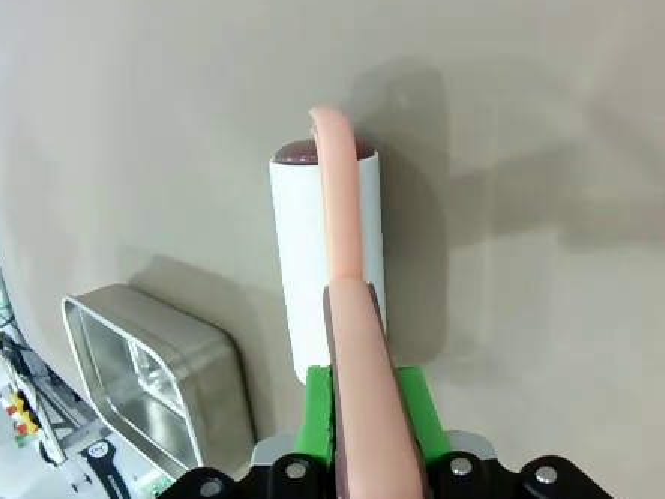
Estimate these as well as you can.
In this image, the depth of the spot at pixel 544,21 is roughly 0.17 meters.
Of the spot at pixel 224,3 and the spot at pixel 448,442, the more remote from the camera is the spot at pixel 224,3.
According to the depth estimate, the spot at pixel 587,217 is 0.18 meters from the camera.
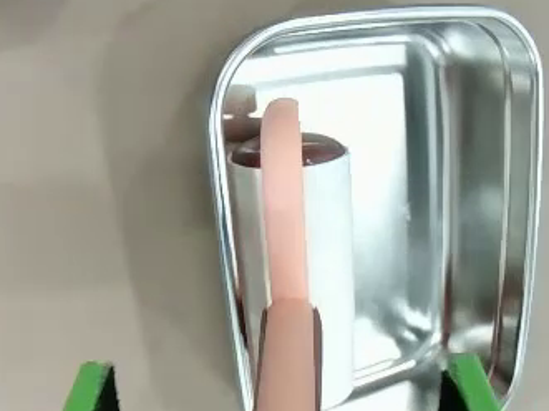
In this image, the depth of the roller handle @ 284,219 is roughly 0.17 meters.
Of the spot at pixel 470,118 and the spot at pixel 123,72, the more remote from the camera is the spot at pixel 470,118.
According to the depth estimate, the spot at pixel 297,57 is 0.23 meters from the camera.
